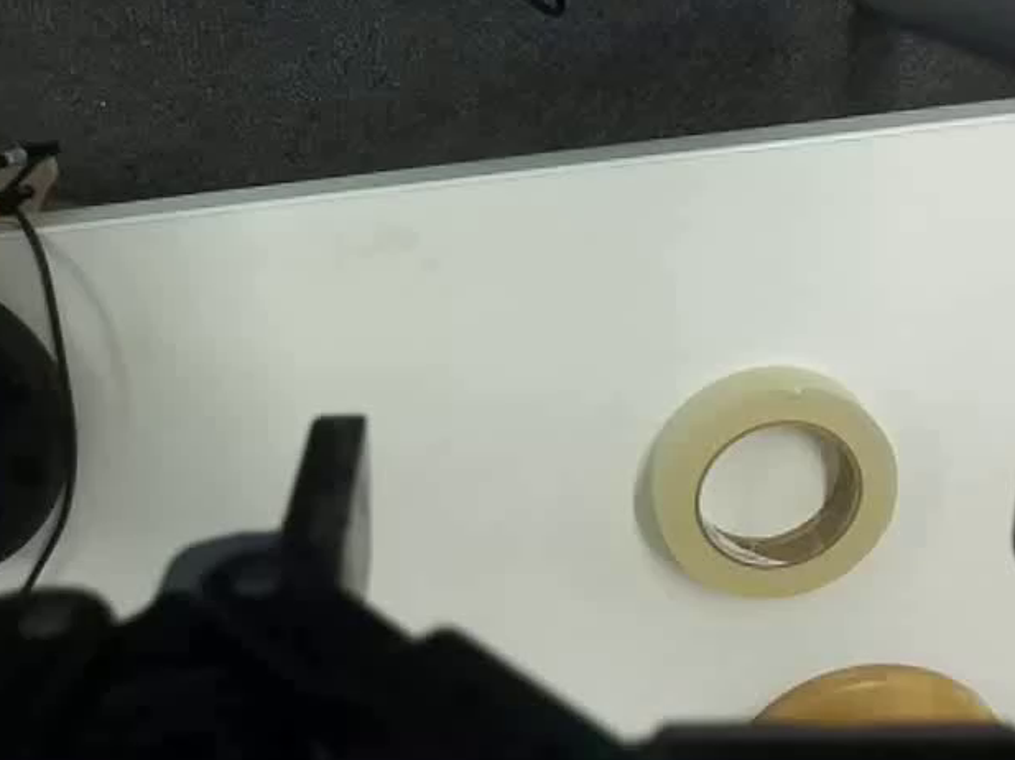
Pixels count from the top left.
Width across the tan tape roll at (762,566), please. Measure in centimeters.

Close to 11.7 cm.

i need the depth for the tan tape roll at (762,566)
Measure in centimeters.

Approximately 59.6 cm.

